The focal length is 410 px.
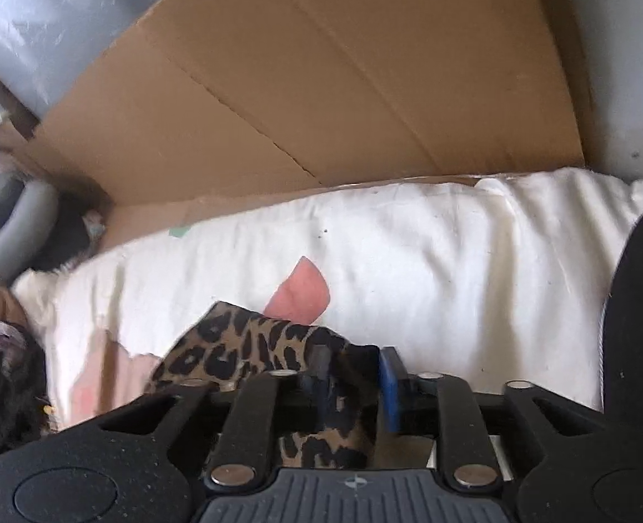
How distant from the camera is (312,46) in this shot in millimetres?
217

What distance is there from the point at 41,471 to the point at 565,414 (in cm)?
9.7

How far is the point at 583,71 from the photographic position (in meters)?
0.169

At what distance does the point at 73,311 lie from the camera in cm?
45.2

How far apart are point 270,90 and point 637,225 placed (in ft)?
0.824

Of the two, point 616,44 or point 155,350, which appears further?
point 155,350

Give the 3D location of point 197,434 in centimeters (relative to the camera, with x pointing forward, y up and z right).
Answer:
(7.4, -3.4, -2.5)

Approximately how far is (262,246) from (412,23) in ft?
0.605

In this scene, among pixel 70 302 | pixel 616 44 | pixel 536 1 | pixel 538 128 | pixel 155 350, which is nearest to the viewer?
pixel 536 1

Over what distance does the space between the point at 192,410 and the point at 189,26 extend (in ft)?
0.814

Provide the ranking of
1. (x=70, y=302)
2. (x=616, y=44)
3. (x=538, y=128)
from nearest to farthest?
1. (x=616, y=44)
2. (x=538, y=128)
3. (x=70, y=302)

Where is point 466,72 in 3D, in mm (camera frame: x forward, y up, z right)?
(194, 103, 77)

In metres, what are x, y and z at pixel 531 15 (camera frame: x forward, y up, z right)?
(0.142, 0.111, 0.092)

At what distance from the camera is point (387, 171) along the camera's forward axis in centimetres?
32.4

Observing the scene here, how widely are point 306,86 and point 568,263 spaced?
19.7 cm

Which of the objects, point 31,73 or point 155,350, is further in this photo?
point 31,73

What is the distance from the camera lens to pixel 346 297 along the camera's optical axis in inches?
9.73

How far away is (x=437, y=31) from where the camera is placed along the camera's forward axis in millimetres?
175

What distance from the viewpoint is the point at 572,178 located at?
0.679 feet

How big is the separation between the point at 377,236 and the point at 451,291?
6.6cm

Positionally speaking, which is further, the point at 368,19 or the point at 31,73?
the point at 31,73

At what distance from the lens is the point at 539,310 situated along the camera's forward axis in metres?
0.182

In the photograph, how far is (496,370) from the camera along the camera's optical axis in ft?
0.590
